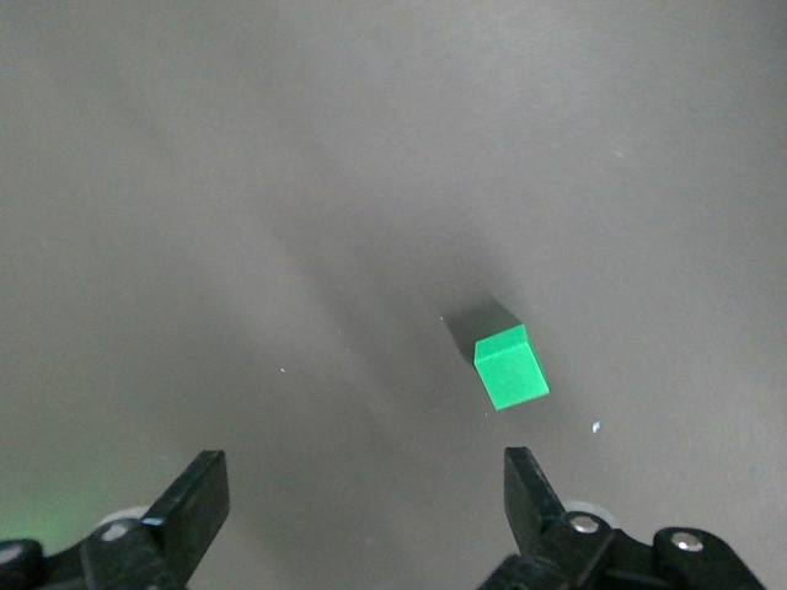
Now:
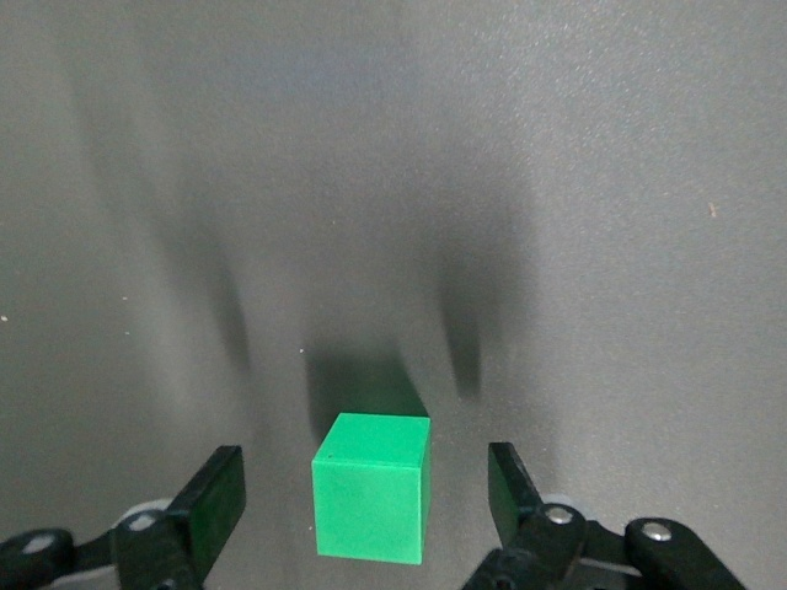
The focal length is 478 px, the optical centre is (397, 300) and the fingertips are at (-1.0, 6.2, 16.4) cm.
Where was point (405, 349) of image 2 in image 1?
[493, 293]
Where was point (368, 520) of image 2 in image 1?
[514, 380]
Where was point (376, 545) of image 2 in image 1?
[522, 388]
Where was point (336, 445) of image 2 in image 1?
[481, 351]
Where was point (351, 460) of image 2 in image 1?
[492, 352]
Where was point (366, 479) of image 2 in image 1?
[504, 359]
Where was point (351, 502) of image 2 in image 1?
[500, 372]
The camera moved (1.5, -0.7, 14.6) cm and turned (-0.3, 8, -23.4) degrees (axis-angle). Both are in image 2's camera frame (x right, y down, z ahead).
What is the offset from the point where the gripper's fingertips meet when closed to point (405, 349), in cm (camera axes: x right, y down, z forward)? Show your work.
Match in image 1: (493, 293)
Lens distortion: small
With the camera's turn undone = (493, 293) rotated by (0.3, -8, 23.4) degrees = (422, 315)
Disparity in y = 315 - 349 = -34 px
Pixels from centre = 315 - 300 = 15 px
Depth = (focal length * move down - pixels from centre * move ahead) / disparity = (478 * (-0.7) - 15 * 14.6) / (-34) = (-334.6 - 219) / (-34) = -553.6 / (-34) = 16.3 cm
Right of the camera = (x - centre x) * depth / focal length = (405 - 397) * 16.3 / 478 = 0.3 cm
Down from the camera = (y - centre y) * depth / focal length = (349 - 300) * 16.3 / 478 = 1.7 cm
Offset = (right, down, depth) - fingertips = (0.3, 1.7, 16.3) - (-1.0, 6.2, 16.4) = (1.3, -4.5, -0.1) cm
Between the fingers? no
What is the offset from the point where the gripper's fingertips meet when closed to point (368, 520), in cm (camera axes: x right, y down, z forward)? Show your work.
Match in image 1: (514, 380)
Lens distortion: small
With the camera's turn undone = (514, 380) rotated by (0.3, -8, 23.4) degrees = (407, 402)
Disparity in y = 402 - 520 = -118 px
Pixels from centre = 402 - 300 = 102 px
Depth = (focal length * move down - pixels from centre * move ahead) / disparity = (478 * (-0.7) - 102 * 14.6) / (-118) = (-334.6 - 1489.2) / (-118) = -1823.8 / (-118) = 15.5 cm
Right of the camera = (x - centre x) * depth / focal length = (368 - 397) * 15.5 / 478 = -0.9 cm
Down from the camera = (y - centre y) * depth / focal length = (520 - 300) * 15.5 / 478 = 7.1 cm
Offset = (right, down, depth) - fingertips = (-0.9, 7.1, 15.5) - (-1.0, 6.2, 16.4) = (0.1, 0.9, -0.9) cm
Between the fingers? yes
